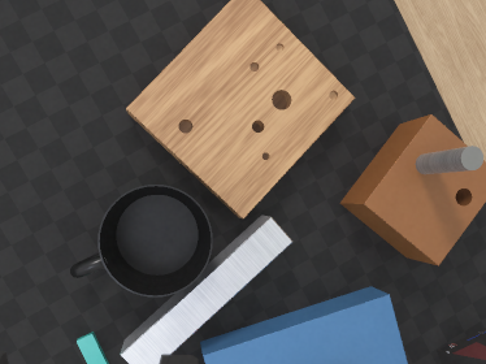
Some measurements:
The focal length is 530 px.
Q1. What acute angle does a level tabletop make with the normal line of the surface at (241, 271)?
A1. 90°

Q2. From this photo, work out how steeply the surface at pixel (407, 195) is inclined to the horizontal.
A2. 0°

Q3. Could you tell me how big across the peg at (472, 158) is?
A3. 16 mm

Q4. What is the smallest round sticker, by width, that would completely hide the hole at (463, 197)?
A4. 14 mm

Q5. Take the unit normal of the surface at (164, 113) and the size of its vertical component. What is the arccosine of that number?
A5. 0°

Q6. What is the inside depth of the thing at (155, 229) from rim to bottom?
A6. 59 mm

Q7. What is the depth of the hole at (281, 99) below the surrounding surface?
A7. 18 mm

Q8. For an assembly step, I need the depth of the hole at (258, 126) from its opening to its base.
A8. 15 mm

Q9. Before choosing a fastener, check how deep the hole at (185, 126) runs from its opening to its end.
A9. 11 mm

